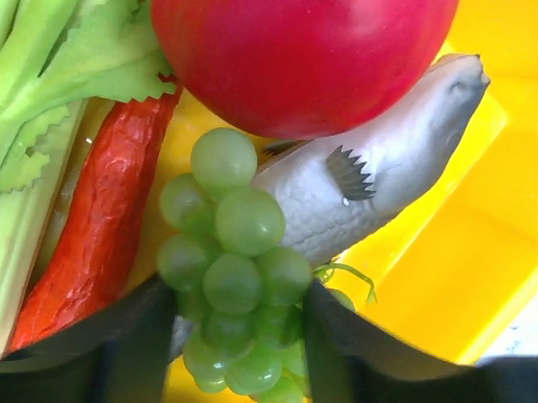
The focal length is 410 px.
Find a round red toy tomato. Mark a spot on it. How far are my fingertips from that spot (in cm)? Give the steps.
Where the fingertips would meet: pixel (235, 284), depth ≈ 14.9 cm
Round red toy tomato: pixel (290, 57), depth ≈ 9.0 cm
Forward = object depth − fingertip depth = 9.0 − 14.9 = -5.9 cm
Right of the fingertips ≈ 1.5 cm
Down from the fingertips ≈ -5.7 cm
Straight-line distance = √(forward² + right² + down²) = √((-5.9)² + 1.5² + (-5.7)²) = 8.3 cm
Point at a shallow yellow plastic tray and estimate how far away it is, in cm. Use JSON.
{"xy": [461, 261], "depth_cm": 18.8}
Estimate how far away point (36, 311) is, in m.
0.137
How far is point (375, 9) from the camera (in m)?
0.085
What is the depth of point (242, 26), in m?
0.087
